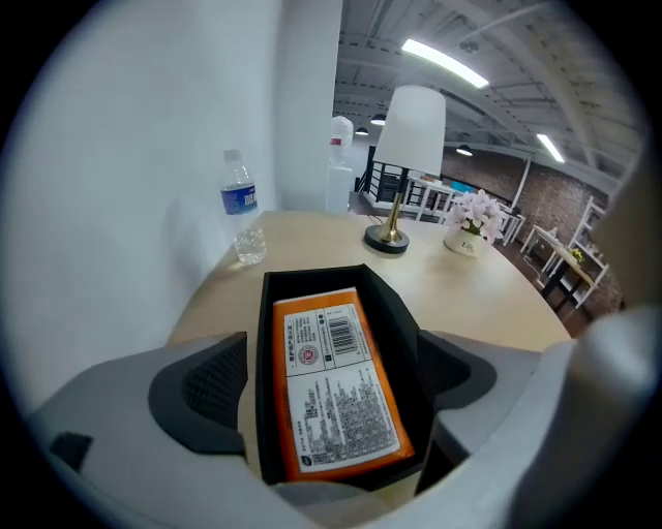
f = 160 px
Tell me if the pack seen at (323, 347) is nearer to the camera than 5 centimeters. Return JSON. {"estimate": false}
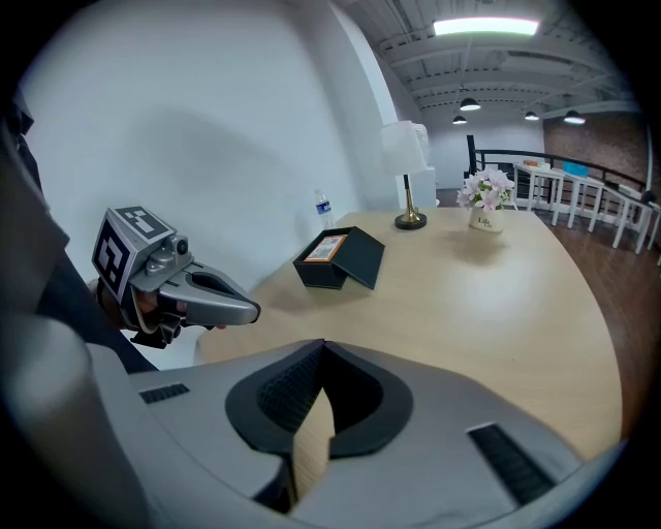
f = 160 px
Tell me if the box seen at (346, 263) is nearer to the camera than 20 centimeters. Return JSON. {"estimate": false}
